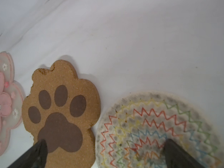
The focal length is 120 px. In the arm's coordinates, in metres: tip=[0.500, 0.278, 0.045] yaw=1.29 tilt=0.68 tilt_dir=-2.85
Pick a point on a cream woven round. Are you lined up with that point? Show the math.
Cream woven round: at (156, 136)
Going straight down, the gripper lands at: (113, 135)
Offset right in the picture: about 0.039 m
Offset up in the picture: about 0.005 m
Picture right, in the arm's axes = (cos(yaw), sin(yaw)) = (cos(1.29), sin(1.29)) = (0.277, 0.961)
Picture up, in the arm's axes = (-sin(yaw), cos(yaw)) = (-0.961, 0.277)
Move = offset right * picture right + offset up * picture up = 0.039 * (0.277, 0.961) + 0.005 * (-0.961, 0.277) = (0.006, 0.039) m
Goal = tip + move = (0.500, 0.278) + (0.006, 0.039) = (0.506, 0.317) m
Distance to move = sqrt(0.006^2 + 0.039^2) = 0.039 m
Lined up (within 0.02 m)? 0.039 >= 0.02, so no
